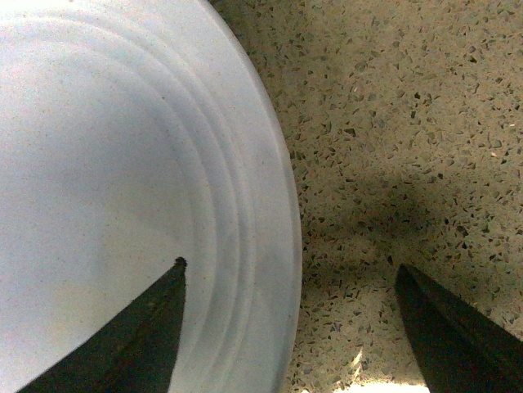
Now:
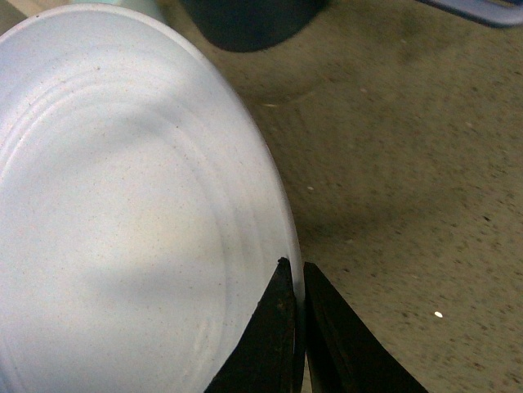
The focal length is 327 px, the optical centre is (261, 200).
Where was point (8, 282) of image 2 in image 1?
out of view
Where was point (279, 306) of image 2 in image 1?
on the gripper
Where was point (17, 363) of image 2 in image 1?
out of view
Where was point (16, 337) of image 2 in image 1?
out of view
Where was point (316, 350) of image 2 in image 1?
on the gripper
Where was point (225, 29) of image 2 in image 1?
out of view
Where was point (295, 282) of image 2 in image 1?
on the gripper
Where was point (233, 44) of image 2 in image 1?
out of view
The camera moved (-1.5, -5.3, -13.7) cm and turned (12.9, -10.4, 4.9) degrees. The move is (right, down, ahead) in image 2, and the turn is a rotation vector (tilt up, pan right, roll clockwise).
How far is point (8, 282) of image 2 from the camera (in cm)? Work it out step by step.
In image 1: out of view, so can't triangulate
Depth by eye ≈ 16.5 cm
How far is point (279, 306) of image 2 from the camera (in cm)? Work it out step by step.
In image 1: it moves with the camera, so can't triangulate
Depth by eye ≈ 7.8 cm
